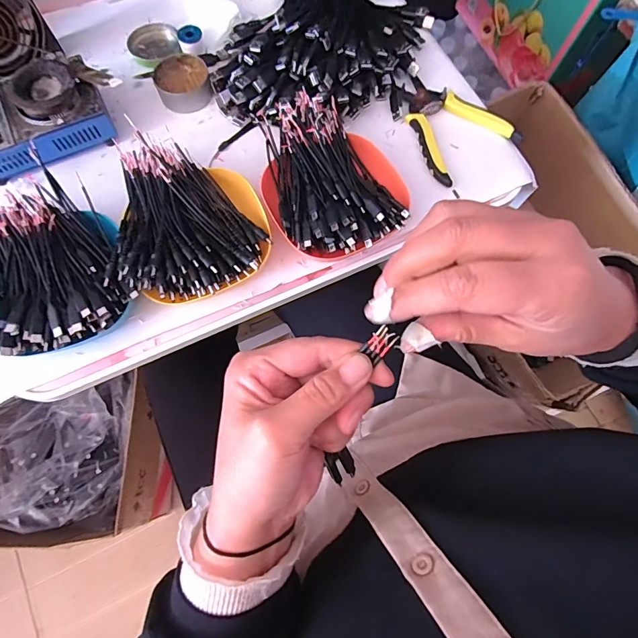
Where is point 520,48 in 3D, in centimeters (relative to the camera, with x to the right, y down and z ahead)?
(39.7, -53.2, 79.8)

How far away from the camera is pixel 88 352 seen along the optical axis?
0.39 metres

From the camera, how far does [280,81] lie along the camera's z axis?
457mm

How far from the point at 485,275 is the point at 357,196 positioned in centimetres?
24.5

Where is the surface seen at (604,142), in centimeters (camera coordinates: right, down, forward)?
(46.6, -28.7, 66.1)

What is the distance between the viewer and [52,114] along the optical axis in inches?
16.87

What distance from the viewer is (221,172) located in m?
0.43

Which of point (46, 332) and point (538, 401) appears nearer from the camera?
point (46, 332)

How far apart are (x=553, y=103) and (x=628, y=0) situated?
14.0cm

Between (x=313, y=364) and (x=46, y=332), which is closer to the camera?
(x=313, y=364)

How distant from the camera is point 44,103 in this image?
0.42 m

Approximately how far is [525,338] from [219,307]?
0.29 m

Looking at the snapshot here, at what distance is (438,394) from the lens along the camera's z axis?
1.453ft

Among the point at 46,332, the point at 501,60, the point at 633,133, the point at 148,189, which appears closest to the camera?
the point at 46,332

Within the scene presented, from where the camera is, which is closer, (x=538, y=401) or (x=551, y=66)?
(x=538, y=401)

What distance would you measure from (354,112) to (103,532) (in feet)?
2.33

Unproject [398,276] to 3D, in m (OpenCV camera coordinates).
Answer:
(0.038, -0.020, 0.193)

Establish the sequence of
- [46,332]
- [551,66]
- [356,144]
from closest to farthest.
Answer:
[46,332] < [356,144] < [551,66]

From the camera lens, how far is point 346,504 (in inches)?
12.53

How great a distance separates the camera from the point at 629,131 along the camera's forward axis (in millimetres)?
609

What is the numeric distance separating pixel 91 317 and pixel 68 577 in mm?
762

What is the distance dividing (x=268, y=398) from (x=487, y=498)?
0.467 feet

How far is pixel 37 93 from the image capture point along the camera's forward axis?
426 millimetres
